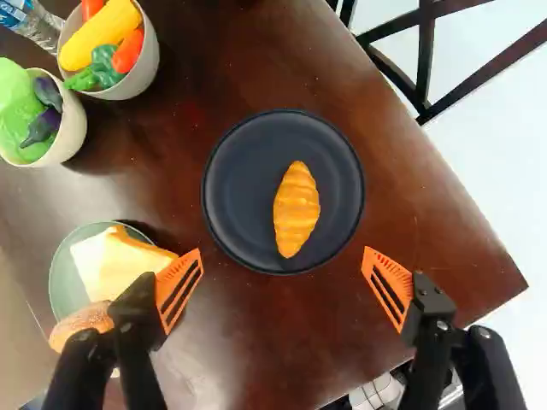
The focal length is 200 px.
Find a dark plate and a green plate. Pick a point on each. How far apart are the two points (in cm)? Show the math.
Dark plate: at (235, 179), depth ≈ 34.0 cm
Green plate: at (62, 286), depth ≈ 37.2 cm
Gap in the image plane ≈ 38.8 cm
Depth gap = 37.2 − 34.0 = 3.2 cm
Distance = √(gap in the image plane² + depth gap²) = √(38.8² + 3.2²) = 38.9 cm
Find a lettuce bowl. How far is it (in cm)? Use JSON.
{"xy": [73, 137], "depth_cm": 33.7}
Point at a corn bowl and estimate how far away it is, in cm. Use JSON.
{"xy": [146, 72], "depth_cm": 32.0}
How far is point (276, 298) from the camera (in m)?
0.340
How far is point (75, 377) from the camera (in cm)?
8.2
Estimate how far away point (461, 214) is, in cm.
30.5
